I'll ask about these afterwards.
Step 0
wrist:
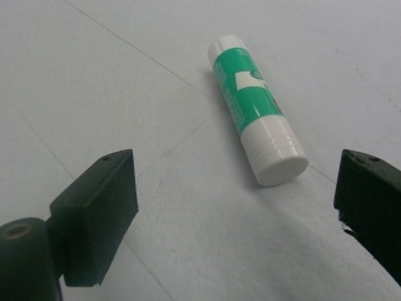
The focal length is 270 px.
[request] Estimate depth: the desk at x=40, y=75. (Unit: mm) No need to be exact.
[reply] 199 millimetres
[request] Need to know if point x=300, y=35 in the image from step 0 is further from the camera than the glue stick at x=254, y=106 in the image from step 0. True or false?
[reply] True
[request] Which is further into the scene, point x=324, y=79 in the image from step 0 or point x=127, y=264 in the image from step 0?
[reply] Point x=324, y=79 in the image from step 0
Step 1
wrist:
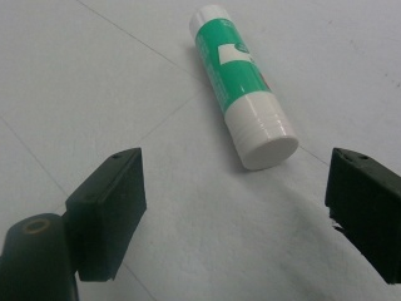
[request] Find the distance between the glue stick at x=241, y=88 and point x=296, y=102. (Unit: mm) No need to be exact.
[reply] 43 millimetres
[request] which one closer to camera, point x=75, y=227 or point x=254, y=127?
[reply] Point x=75, y=227
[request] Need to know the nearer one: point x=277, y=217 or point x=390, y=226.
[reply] Point x=390, y=226
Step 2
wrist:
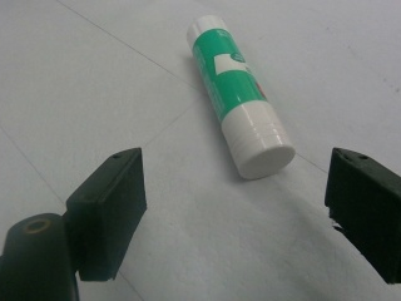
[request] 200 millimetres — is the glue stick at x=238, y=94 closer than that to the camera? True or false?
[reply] True
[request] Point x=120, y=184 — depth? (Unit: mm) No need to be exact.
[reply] 76 millimetres
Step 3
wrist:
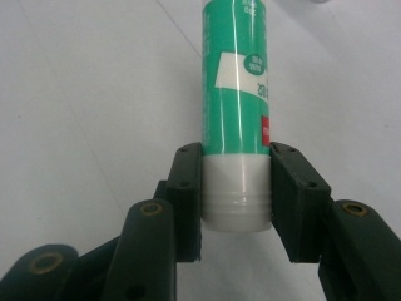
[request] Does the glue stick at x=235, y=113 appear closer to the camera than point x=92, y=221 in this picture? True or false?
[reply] True
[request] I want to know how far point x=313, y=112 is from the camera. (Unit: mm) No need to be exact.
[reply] 157 millimetres
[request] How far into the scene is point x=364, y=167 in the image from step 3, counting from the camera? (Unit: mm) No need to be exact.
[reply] 143 millimetres
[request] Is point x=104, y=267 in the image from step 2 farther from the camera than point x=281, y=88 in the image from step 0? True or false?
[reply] False
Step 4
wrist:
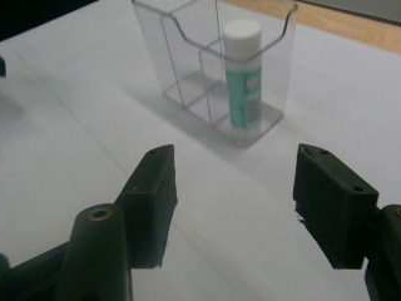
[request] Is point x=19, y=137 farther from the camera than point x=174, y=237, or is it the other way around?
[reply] Point x=19, y=137
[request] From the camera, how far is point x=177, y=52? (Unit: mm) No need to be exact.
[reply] 222 millimetres
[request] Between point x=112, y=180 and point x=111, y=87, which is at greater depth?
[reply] Point x=111, y=87
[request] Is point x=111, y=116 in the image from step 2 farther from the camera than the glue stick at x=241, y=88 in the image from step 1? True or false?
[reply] True
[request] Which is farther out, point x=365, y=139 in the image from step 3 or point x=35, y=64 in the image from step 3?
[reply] Point x=35, y=64 in the image from step 3
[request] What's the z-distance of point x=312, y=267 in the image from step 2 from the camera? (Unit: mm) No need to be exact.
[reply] 105 millimetres
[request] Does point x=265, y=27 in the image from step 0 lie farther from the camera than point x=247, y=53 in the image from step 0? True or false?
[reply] True
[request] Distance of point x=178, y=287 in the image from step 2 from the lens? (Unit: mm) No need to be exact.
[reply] 107 millimetres
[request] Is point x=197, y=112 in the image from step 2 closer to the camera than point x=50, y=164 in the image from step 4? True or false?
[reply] True
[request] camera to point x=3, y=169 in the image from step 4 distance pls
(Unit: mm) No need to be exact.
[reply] 267 millimetres
